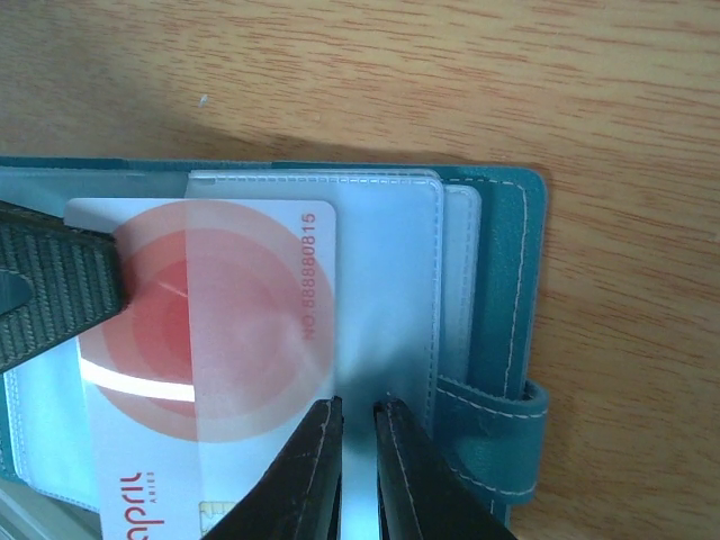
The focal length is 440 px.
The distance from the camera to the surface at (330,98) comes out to 0.10 m.
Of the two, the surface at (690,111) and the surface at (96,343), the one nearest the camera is the surface at (690,111).
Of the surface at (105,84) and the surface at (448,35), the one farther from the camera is the surface at (105,84).
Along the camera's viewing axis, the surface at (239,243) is 0.09 m out.
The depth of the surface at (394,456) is 0.07 m.
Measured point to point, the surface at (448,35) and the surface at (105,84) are 0.10 m apart.
